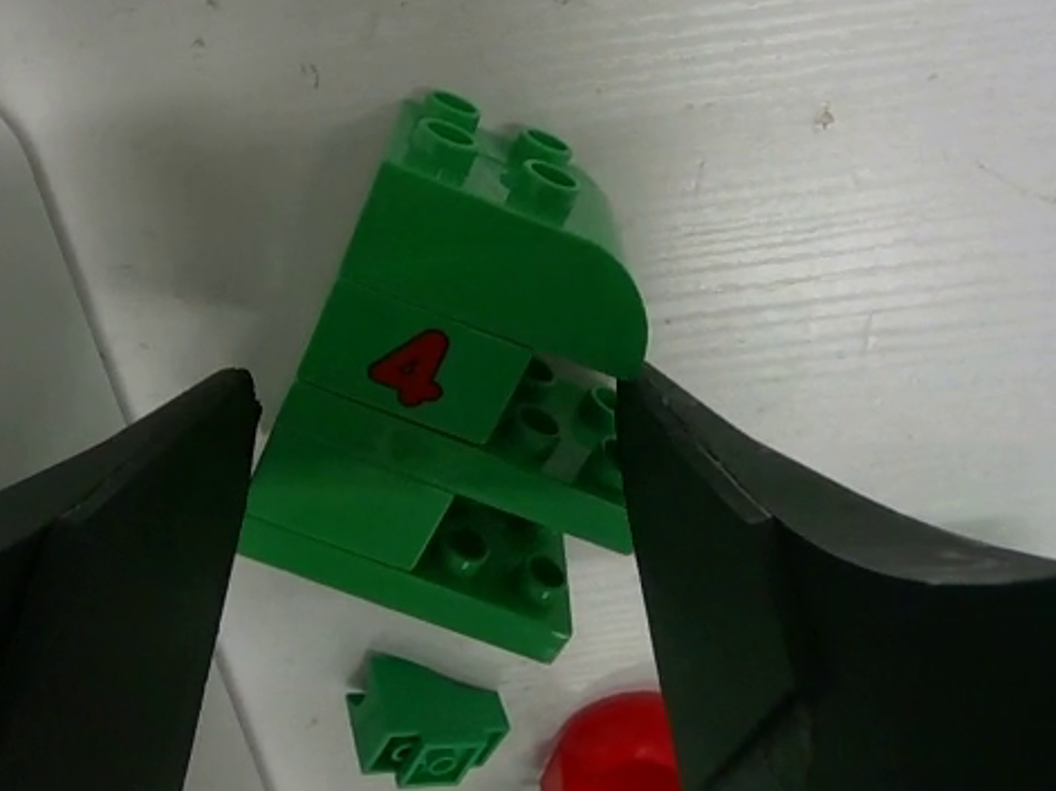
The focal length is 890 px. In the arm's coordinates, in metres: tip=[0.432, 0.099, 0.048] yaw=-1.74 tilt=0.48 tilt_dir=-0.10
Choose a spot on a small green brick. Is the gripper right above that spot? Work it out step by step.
Small green brick: at (424, 727)
Going straight down, the gripper lands at: (435, 383)
Offset right in the picture ≈ -0.006 m
Offset up in the picture ≈ -0.092 m
Picture right, in the arm's axes = (cos(yaw), sin(yaw)) = (cos(-1.74), sin(-1.74)) = (-0.168, -0.986)
Picture up, in the arm's axes = (-sin(yaw), cos(yaw)) = (0.986, -0.168)
Move = offset right * picture right + offset up * picture up = -0.006 * (-0.168, -0.986) + (-0.092) * (0.986, -0.168) = (-0.090, 0.021) m
Goal = tip + move = (0.432, 0.099) + (-0.090, 0.021) = (0.342, 0.120) m
Length of the move = sqrt((-0.090)^2 + 0.021^2) = 0.092 m
Lined up (within 0.02 m)? 0.092 >= 0.02, so no
